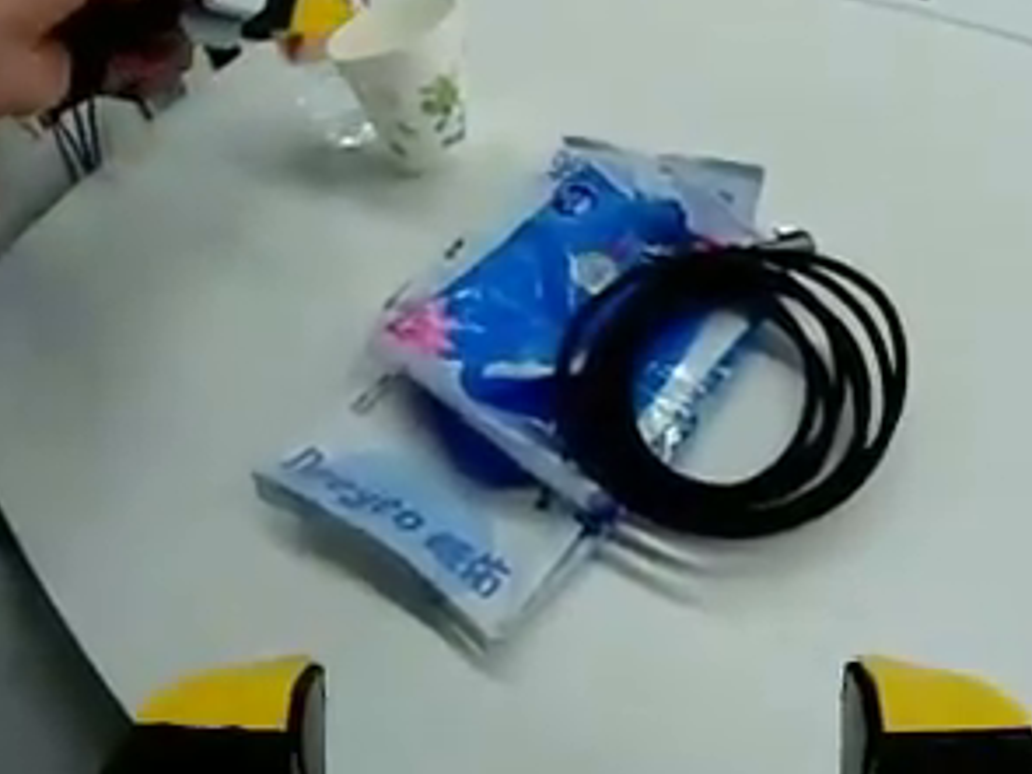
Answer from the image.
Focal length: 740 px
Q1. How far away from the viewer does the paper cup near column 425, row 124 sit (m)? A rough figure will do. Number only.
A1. 0.35

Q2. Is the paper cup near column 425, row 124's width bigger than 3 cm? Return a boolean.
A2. true

